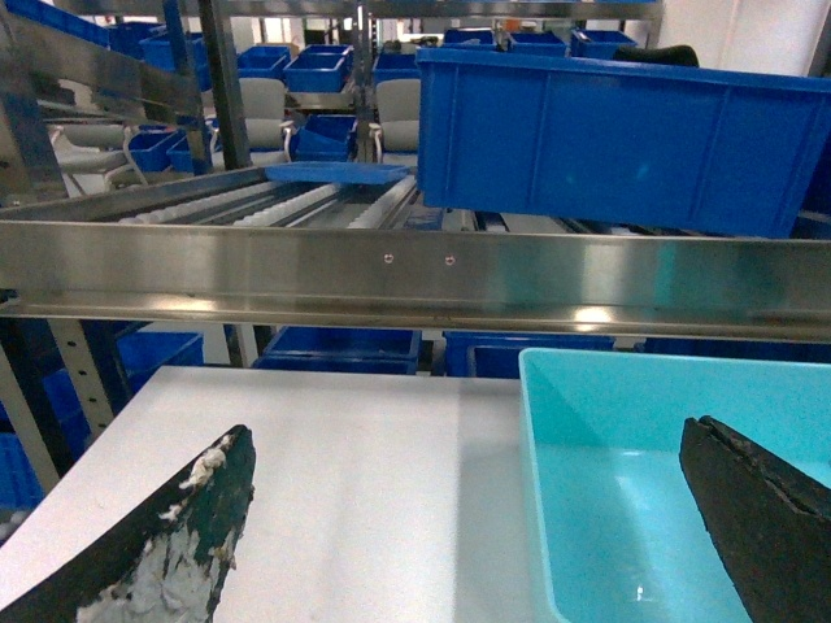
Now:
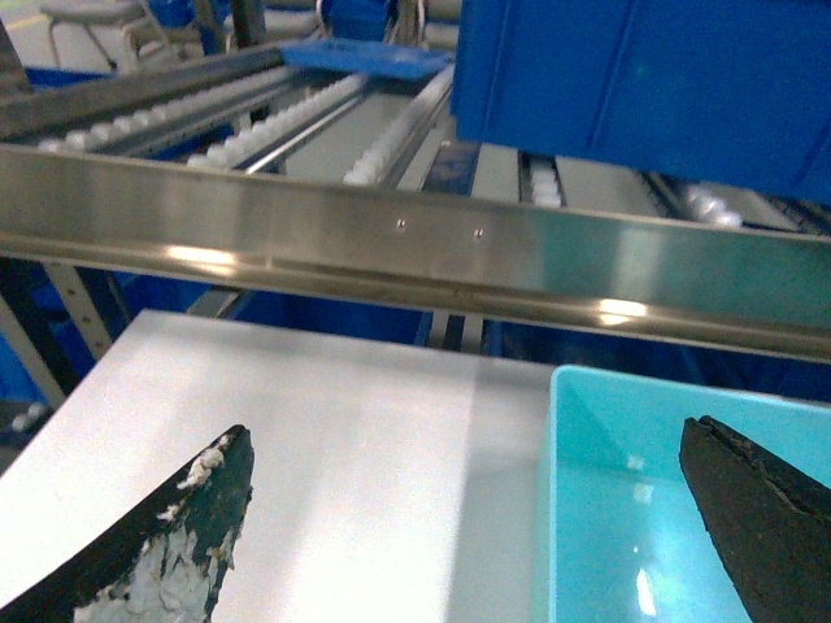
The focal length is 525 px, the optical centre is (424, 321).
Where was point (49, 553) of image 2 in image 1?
hidden
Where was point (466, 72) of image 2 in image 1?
[427, 152]
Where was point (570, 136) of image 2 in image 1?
[514, 196]
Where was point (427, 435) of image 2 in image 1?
[423, 436]
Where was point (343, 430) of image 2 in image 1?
[349, 438]
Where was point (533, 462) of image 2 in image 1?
[515, 447]
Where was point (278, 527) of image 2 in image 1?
[299, 514]
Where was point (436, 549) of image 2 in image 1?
[441, 518]
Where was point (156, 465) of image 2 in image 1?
hidden
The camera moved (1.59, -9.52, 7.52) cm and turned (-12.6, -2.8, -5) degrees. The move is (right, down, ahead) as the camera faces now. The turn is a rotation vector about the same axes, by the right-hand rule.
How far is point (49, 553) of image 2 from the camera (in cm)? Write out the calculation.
Match in image 1: hidden, so can't triangulate
Depth by eye ~ 34.9 cm
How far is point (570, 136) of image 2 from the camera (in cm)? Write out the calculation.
Match in image 1: (514, 196)
Lens distortion: small
Corrected for the turn = (514, 196) rotated by (12.6, 2.8, 5) degrees = (566, 74)
Parallax in y = 74 - 136 = -62 px
Pixels from centre = 74 - 321 = -247 px
Depth = (focal length * move down - pixels from centre * move ahead) / parallax = (525 * (-9.52) - (-247) * 7.52) / (-62) = (-4998 - (-1857.44)) / (-62) = -3140.56 / (-62) = 50.7 cm
